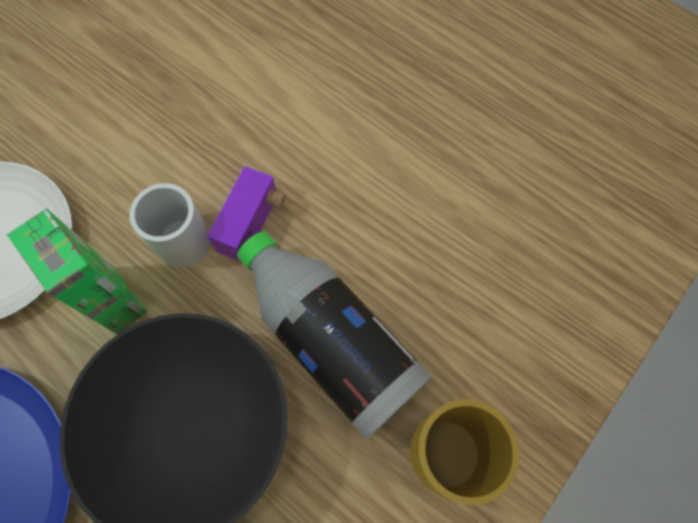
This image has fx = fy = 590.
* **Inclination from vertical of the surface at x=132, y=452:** 52 deg
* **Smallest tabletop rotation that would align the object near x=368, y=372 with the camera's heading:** 43 deg
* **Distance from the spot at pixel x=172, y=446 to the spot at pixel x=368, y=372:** 164 millimeters
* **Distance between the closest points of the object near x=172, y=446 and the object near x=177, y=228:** 55 millimeters
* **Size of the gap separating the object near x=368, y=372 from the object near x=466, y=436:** 17 millimeters
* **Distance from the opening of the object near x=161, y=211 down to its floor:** 61 millimeters
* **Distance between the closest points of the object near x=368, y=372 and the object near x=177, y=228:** 35 millimeters
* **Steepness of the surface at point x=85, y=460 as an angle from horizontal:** 68 deg
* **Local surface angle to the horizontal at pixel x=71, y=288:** 90 deg
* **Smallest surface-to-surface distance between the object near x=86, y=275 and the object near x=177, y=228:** 33 millimeters
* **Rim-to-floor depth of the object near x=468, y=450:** 85 millimeters
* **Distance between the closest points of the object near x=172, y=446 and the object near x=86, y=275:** 24 millimeters
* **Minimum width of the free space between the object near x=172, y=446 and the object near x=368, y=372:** 18 millimeters
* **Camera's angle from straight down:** 19 deg
